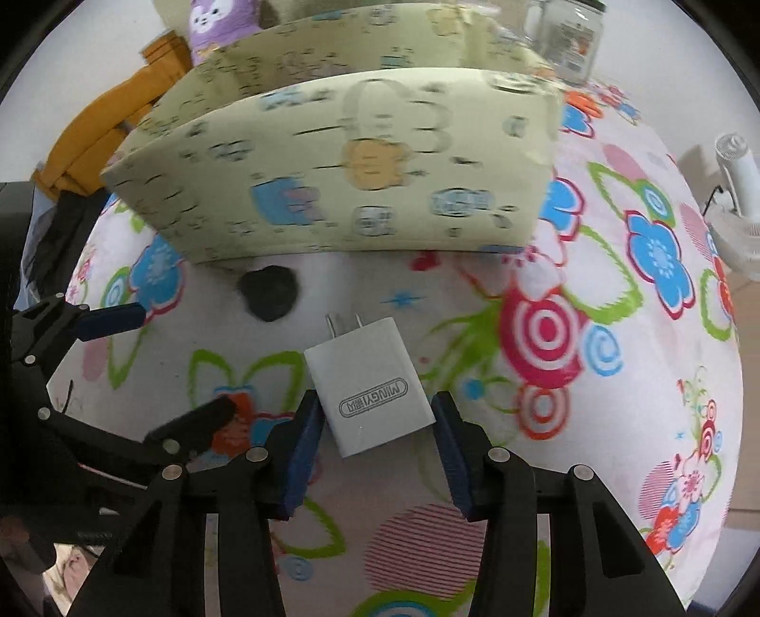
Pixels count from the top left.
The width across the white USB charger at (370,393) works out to 1.5 inches.
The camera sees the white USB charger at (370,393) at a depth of 4.2 inches.
